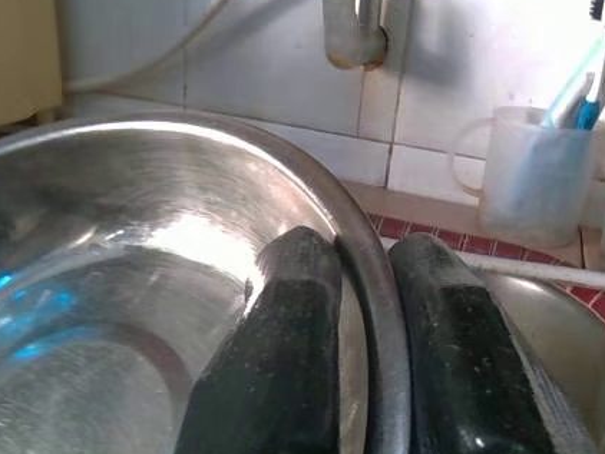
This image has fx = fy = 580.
Measured from the camera, the spot at pixel (x=416, y=133) is 45cm away.
Between the spot at pixel (x=406, y=105) and the spot at pixel (x=37, y=179), the object deeper in the scene is the spot at pixel (x=406, y=105).
As for the spot at pixel (x=73, y=222) and the spot at pixel (x=174, y=95), the farther away is the spot at pixel (x=174, y=95).
Between the spot at pixel (x=475, y=72) and the spot at pixel (x=76, y=146), the one that lies farther from the camera is the spot at pixel (x=475, y=72).
The estimated distance from the spot at pixel (x=416, y=133) to the spot at pixel (x=76, y=146) is 33cm.
